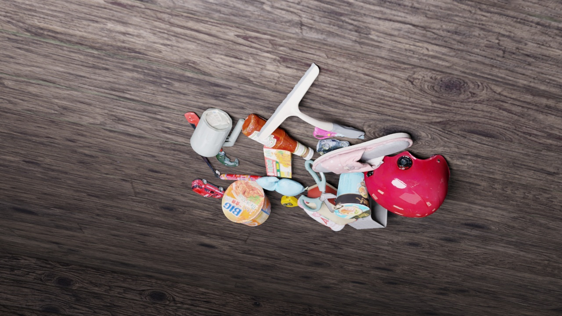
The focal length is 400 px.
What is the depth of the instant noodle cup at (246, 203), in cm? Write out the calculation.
Edge pixels: (221, 203), (270, 203)
Physical size ≈ 16.4 cm
Size in the image = 270 - 221 = 49 px
Distance = focal length * physical size / size in the image = 400 * 16.4 / 49 = 133.9 cm
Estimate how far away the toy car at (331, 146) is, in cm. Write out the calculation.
Edge pixels: (316, 151), (348, 141)
Physical size ≈ 8.7 cm
Size in the image = sqrt((348 - 316)^2 + (151 - 141)^2) = 34 px
Distance = focal length * physical size / size in the image = 400 * 8.7 / 34 = 102.4 cm
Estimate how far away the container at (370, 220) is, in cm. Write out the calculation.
Edge pixels: (377, 203), (356, 229)
Physical size ≈ 11.1 cm
Size in the image = sqrt((377 - 356)^2 + (229 - 203)^2) = 33 px
Distance = focal length * physical size / size in the image = 400 * 11.1 / 33 = 134.5 cm
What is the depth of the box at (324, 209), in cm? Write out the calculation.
Edge pixels: (315, 184), (340, 225)
Physical size ≈ 15.3 cm
Size in the image = sqrt((340 - 315)^2 + (225 - 184)^2) = 48 px
Distance = focal length * physical size / size in the image = 400 * 15.3 / 48 = 127.5 cm
